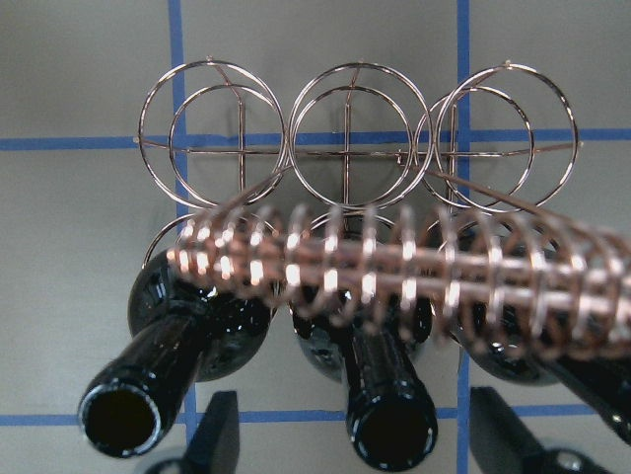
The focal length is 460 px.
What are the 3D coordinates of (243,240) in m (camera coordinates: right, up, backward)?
(-0.028, -0.002, -0.161)

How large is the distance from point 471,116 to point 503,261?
25.9 centimetres

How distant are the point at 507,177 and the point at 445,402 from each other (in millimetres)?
201

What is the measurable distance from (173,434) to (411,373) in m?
0.323

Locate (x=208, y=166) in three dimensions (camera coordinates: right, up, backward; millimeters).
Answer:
(-94, 56, -379)

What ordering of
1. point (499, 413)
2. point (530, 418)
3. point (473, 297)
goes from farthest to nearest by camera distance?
point (530, 418) > point (473, 297) > point (499, 413)

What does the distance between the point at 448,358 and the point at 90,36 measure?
15.85 inches

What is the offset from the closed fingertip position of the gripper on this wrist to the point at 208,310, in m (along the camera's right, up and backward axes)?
(-0.059, 0.027, -0.036)

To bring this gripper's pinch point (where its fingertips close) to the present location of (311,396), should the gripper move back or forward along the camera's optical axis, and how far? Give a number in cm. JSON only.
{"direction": "forward", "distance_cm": 23.7}

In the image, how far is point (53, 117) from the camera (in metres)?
0.375

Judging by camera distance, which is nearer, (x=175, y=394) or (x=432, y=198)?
(x=175, y=394)

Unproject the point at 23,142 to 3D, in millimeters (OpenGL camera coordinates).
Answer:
(-248, 76, -377)

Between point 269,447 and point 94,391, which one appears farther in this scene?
point 269,447

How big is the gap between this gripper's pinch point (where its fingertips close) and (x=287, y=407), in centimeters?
25.8

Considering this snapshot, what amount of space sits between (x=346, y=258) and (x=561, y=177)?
12.14 inches

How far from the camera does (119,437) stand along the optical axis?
13.5 cm

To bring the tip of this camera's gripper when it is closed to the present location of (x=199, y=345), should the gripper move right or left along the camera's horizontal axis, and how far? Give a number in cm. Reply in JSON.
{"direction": "left", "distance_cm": 5.8}

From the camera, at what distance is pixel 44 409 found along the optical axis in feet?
1.301

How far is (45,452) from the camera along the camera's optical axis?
0.400 m

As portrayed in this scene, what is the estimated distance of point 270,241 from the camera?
0.155 meters

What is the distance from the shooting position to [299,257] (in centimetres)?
14.7

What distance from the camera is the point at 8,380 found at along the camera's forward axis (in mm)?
394

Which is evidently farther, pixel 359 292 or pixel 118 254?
pixel 118 254

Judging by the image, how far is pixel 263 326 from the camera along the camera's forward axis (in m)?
0.232

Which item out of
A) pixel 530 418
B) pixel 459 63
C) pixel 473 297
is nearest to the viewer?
pixel 473 297

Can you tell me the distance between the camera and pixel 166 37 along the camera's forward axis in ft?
1.213

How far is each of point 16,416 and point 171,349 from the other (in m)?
0.345
